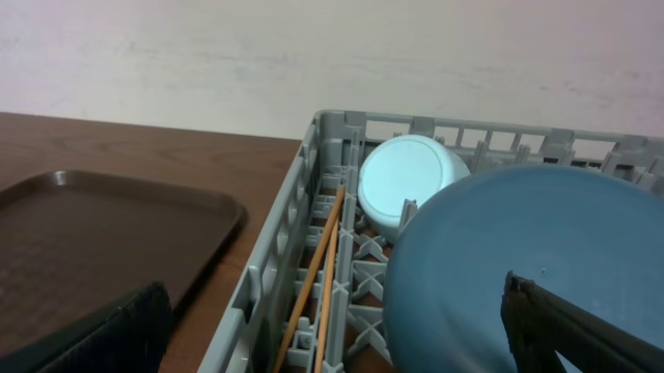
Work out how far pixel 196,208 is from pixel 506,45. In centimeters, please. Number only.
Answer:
51.4
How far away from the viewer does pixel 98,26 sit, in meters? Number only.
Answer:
0.572
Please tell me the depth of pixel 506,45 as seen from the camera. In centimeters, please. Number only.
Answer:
51.6
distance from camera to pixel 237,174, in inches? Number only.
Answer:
19.9
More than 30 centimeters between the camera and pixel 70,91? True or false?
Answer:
True.
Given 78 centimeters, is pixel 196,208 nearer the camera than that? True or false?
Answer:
True.
